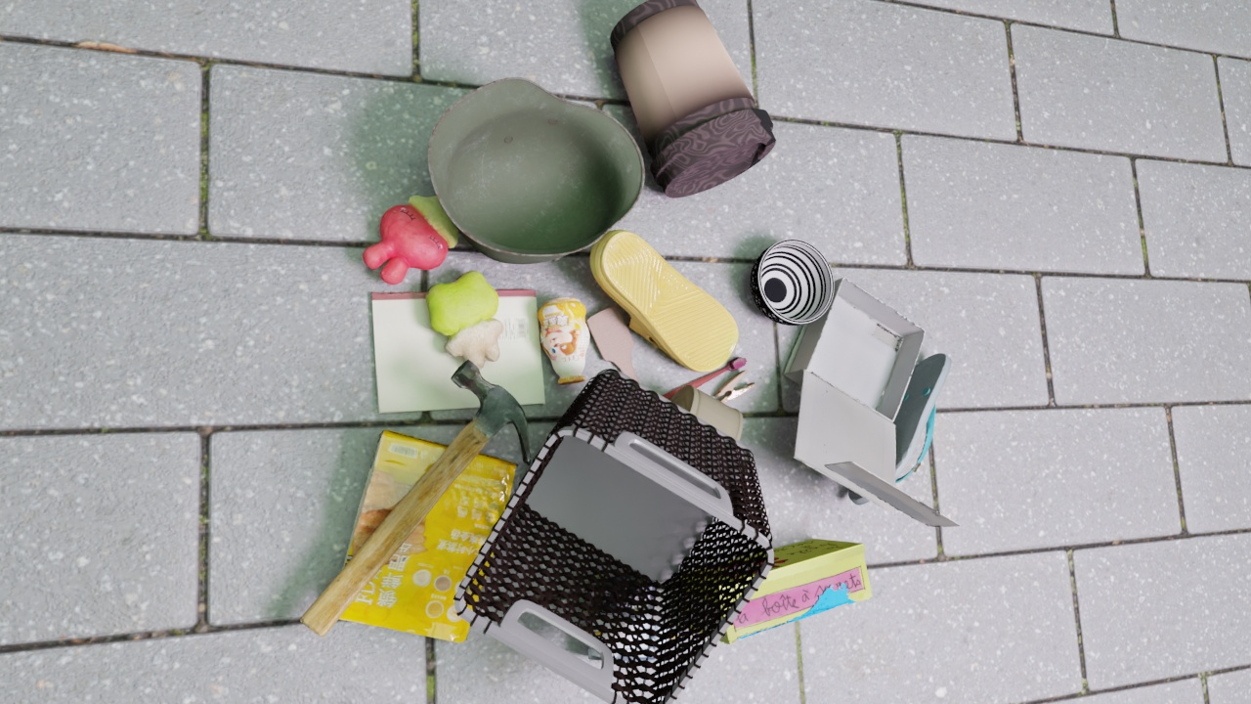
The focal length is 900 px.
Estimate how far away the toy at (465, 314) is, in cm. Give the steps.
Edges: (477, 270), (477, 367)
Actual size ~ 11.9 cm
Size in the image = 367 - 270 = 97 px
Distance = focal length * actual size / size in the image = 900 * 11.9 / 97 = 110.4 cm
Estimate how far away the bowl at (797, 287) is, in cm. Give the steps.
Edges: (792, 239), (792, 325)
Actual size ~ 12.1 cm
Size in the image = 325 - 239 = 86 px
Distance = focal length * actual size / size in the image = 900 * 12.1 / 86 = 126.6 cm
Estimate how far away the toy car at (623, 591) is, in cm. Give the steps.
Edges: (578, 592), (655, 590)
Actual size ~ 9.8 cm
Size in the image = sqrt((655 - 578)**2 + (592 - 590)**2) = 77 px
Distance = focal length * actual size / size in the image = 900 * 9.8 / 77 = 114.5 cm
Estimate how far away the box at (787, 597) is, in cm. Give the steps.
Edges: (723, 637), (871, 589)
Actual size ~ 20.3 cm
Size in the image = sqrt((871 - 723)**2 + (637 - 589)**2) = 156 px
Distance = focal length * actual size / size in the image = 900 * 20.3 / 156 = 117.1 cm
